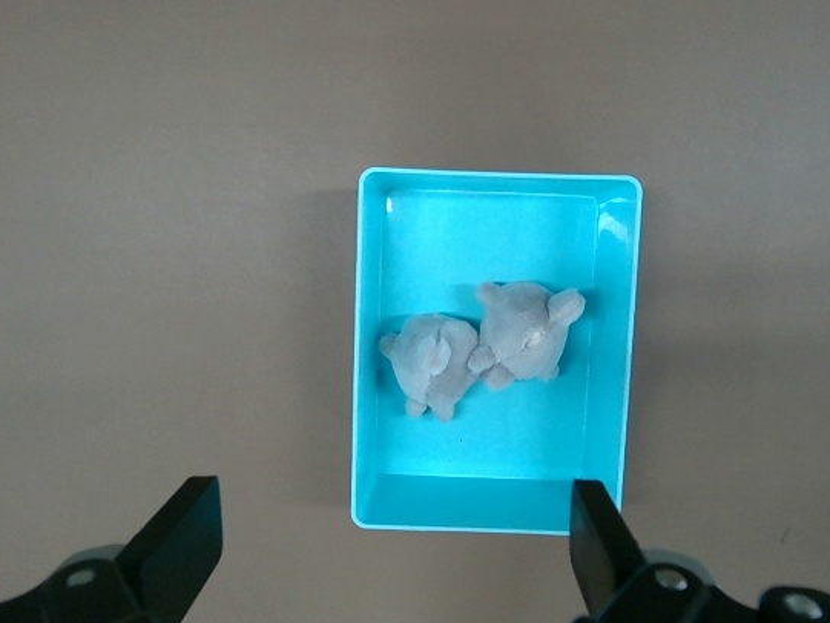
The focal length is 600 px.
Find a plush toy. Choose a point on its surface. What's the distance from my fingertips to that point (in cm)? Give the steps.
Where the fingertips would meet: at (395, 513), depth ≈ 16.4 cm
Plush toy: at (528, 319), depth ≈ 54.5 cm
Ahead = object depth - fingertip depth = 54.5 - 16.4 = 38.1 cm
Right of the fingertips ≈ 9.8 cm
Down from the fingertips ≈ -3.4 cm
Straight-line distance = √(ahead² + right² + down²) = √(38.1² + 9.8² + (-3.4)²) = 39.5 cm
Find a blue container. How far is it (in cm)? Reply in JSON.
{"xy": [444, 232], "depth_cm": 61.4}
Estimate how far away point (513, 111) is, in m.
0.60
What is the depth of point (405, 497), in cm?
58.6
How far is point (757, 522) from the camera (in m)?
0.64
